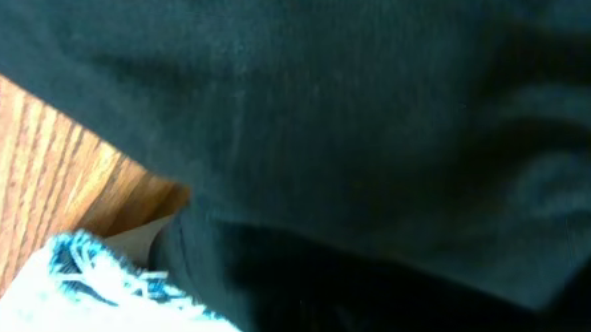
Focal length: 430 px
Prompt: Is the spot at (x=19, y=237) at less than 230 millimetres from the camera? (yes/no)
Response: Yes

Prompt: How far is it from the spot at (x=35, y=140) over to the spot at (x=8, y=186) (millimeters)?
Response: 30 millimetres

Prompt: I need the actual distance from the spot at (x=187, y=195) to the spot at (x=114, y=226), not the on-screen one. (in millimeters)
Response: 37 millimetres

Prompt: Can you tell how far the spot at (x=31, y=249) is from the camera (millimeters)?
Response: 175 millimetres

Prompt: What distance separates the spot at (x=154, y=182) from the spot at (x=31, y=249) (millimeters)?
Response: 78 millimetres

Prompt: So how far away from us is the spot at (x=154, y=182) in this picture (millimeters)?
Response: 137 millimetres

